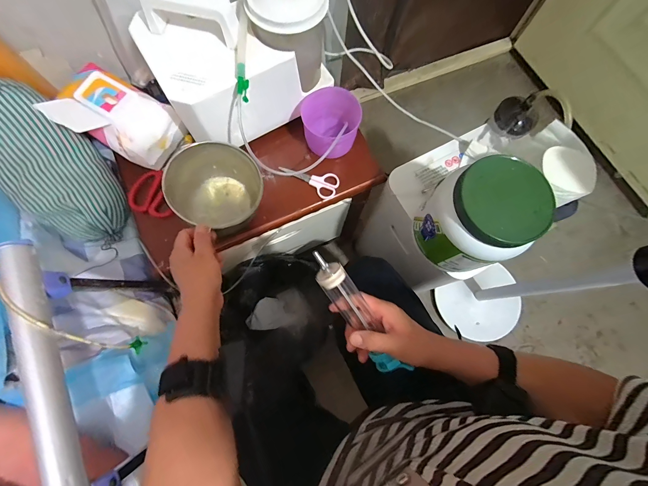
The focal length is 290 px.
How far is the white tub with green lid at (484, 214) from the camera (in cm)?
41.4
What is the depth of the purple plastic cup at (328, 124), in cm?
54.6
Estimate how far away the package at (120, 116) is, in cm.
50.2
